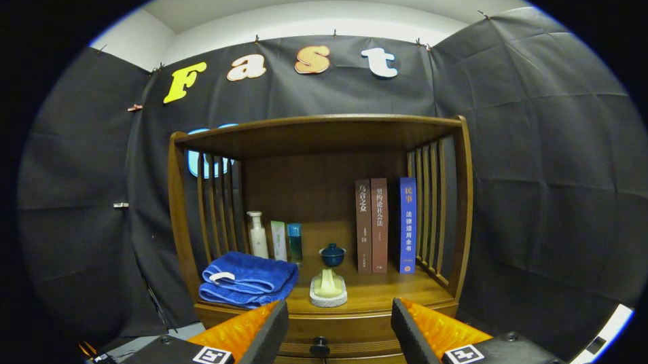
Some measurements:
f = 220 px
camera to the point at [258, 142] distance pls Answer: Approx. 0.481m
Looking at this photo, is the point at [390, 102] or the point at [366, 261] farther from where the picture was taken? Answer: The point at [390, 102]
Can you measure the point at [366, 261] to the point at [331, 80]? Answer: Approx. 1.113m
